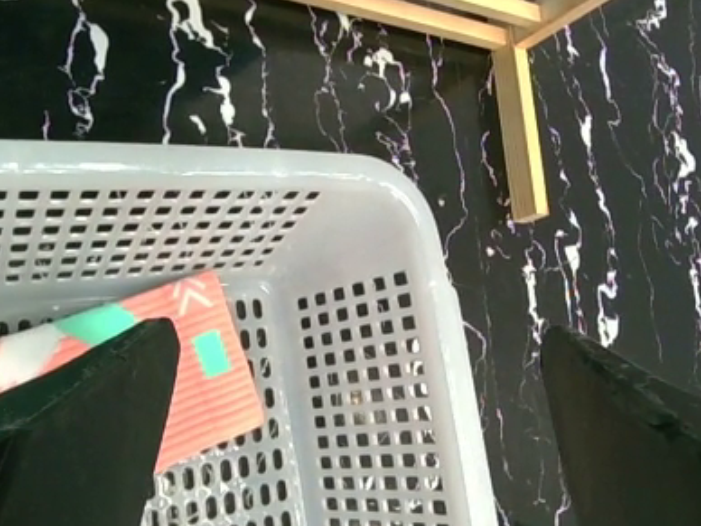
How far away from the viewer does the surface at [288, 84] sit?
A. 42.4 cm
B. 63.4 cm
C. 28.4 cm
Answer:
A
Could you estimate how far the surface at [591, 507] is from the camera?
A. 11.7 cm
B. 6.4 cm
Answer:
A
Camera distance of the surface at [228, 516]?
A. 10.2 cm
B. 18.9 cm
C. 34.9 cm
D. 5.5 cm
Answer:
C
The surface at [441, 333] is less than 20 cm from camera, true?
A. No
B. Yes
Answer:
A
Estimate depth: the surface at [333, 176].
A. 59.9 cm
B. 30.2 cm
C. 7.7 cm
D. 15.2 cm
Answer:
B
